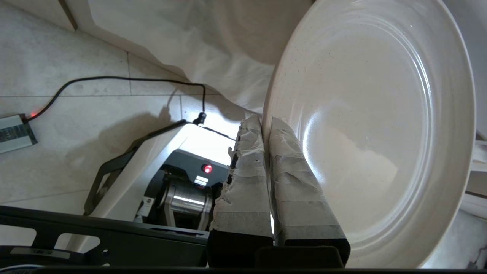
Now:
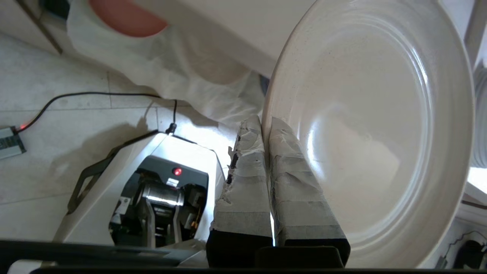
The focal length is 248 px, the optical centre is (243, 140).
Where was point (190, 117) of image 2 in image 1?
[219, 106]
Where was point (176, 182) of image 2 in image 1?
[205, 180]
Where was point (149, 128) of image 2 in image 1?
[172, 119]
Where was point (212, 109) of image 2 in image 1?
[250, 97]
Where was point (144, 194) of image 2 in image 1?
[169, 194]
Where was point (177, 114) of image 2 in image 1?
[205, 102]
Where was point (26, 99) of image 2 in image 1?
[37, 83]
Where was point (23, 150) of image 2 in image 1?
[34, 142]
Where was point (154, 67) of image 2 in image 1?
[190, 40]
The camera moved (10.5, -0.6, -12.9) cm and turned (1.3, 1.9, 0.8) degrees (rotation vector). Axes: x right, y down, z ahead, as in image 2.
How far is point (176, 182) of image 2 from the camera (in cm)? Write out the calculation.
Match in image 1: (205, 180)
Lens distortion: small
With the camera's turn undone = (205, 180) rotated by (-1.3, -1.9, -0.8) degrees = (197, 187)
Disparity in x = 197 - 176 = 21 px
Pixels from centre = 197 - 243 = -46 px
Depth = (focal length * move right - pixels from centre * move ahead) / disparity = (248 * 10.5 - (-46) * (-12.9)) / 21 = (2604 - 593.4) / 21 = 2010.6 / 21 = 95.7 cm
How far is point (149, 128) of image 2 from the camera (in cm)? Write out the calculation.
Match in image 1: (172, 119)
Lens distortion: small
With the camera's turn undone = (172, 119) rotated by (-1.3, -1.9, -0.8) degrees = (163, 126)
Disparity in x = 163 - 149 = 14 px
Pixels from centre = 163 - 243 = -80 px
Depth = (focal length * move right - pixels from centre * move ahead) / disparity = (248 * 10.5 - (-80) * (-12.9)) / 14 = (2604 - 1032) / 14 = 1572 / 14 = 112.3 cm
